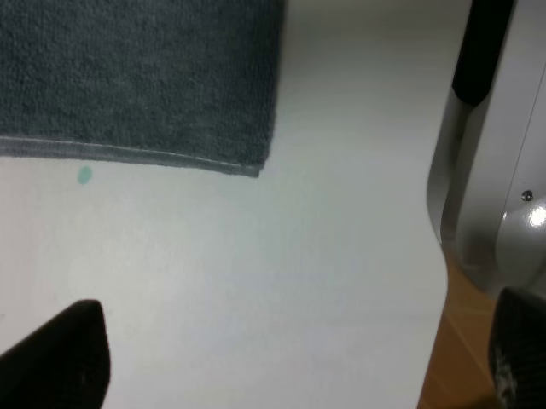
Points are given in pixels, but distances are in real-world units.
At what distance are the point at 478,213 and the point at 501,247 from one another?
0.037 metres

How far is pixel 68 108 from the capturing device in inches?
8.94

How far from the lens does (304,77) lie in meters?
0.237

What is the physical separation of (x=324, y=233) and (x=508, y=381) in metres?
0.169

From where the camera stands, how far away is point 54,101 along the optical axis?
0.741 feet

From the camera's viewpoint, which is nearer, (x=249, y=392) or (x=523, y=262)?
(x=249, y=392)

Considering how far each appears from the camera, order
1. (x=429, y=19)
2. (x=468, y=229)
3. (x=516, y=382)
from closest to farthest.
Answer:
(x=516, y=382)
(x=429, y=19)
(x=468, y=229)

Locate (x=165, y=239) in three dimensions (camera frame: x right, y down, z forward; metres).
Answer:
(-0.056, 0.016, 0.261)

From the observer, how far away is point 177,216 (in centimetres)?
25.7

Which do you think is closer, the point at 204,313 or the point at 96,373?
the point at 96,373

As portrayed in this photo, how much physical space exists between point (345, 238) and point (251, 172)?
0.058m

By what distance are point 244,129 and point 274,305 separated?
0.094 meters

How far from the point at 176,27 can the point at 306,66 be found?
0.195ft

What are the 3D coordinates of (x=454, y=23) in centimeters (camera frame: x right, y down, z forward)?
(7.8, -8.1, 23.0)

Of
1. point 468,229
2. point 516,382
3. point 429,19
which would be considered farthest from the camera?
point 468,229

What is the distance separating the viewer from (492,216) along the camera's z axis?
0.420 m

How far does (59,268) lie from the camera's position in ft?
0.868

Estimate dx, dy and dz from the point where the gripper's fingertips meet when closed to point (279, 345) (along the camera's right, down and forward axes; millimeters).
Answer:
(-2, 43, 150)

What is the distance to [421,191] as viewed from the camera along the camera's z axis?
9.82 inches

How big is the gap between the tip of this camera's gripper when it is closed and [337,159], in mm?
136

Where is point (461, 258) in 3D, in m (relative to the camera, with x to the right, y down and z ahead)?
(0.152, 0.043, 0.430)

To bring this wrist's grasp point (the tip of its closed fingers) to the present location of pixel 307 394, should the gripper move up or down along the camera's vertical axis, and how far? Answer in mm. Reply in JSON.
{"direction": "down", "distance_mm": 71}

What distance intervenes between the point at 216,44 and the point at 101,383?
16.6cm

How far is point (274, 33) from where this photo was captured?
224mm

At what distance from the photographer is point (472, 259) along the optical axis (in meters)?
0.431

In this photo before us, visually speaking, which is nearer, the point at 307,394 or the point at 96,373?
the point at 96,373

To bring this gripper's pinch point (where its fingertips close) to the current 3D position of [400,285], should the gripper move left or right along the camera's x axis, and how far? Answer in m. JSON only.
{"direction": "right", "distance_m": 0.059}
